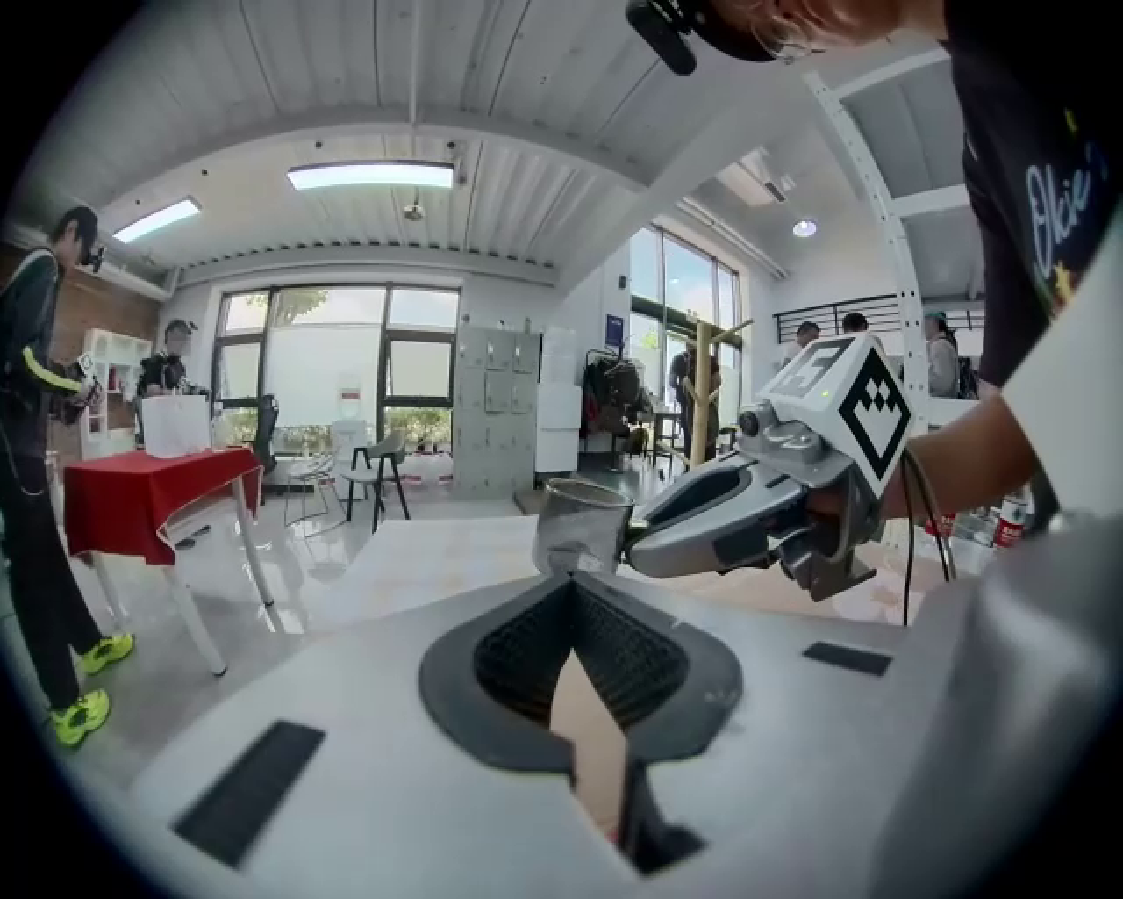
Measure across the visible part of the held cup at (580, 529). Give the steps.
Real size ≈ 4.9 cm
Edge pixels: (538, 519), (621, 540)
Apparent size = sqrt((621 - 538)^2 + (540 - 519)^2) = 86 px
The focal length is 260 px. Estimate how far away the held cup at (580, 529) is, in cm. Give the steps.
Depth = focal length * real size / apparent size = 260 * 4.9 / 86 = 14.8 cm
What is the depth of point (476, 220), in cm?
217.5
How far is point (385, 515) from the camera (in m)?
2.139
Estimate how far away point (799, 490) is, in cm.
10.5
